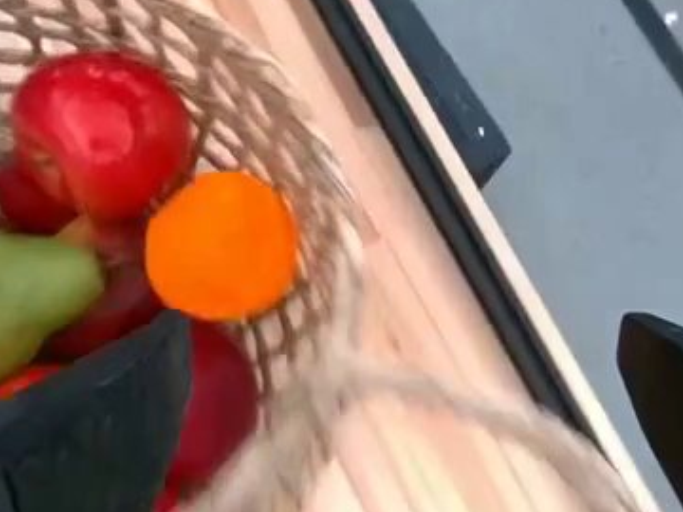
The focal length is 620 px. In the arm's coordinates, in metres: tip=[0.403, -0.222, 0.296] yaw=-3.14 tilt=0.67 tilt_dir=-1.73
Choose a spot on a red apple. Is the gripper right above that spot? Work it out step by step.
Red apple: pixel (101, 131)
Where the gripper would land: (343, 377)
Gap right in the picture ~ -0.106 m
Gap up in the picture ~ 0.107 m
Picture right, in the arm's axes = (cos(yaw), sin(yaw)) = (cos(-3.14), sin(-3.14)) = (-1.000, -0.002)
Picture up, in the arm's axes = (-sin(yaw), cos(yaw)) = (0.002, -1.000)
Move = gap right * picture right + gap up * picture up = -0.106 * (-1.000, -0.002) + 0.107 * (0.002, -1.000) = (0.106, -0.107) m
New position = tip + move = (0.403, -0.222) + (0.106, -0.107) = (0.509, -0.329) m
Distance to move = sqrt(0.106**2 + (-0.107)**2) = 0.151 m
Lined up (within 0.02 m)? 0.151 >= 0.02, so no
